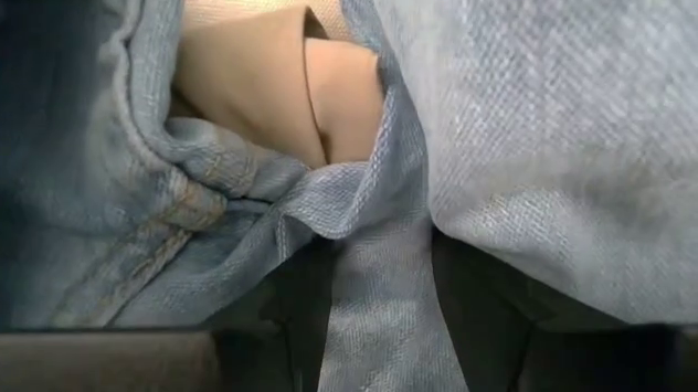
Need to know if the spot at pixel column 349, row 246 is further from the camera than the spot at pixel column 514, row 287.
yes
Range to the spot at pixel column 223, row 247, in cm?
10.3 centimetres from the camera.
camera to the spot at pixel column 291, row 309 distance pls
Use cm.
6.5 centimetres from the camera.
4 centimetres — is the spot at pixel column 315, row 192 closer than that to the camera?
no
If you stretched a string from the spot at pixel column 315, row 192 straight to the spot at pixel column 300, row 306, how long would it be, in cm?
~3.4 centimetres
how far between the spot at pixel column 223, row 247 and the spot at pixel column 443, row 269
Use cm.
Straight line: 6.2 centimetres.
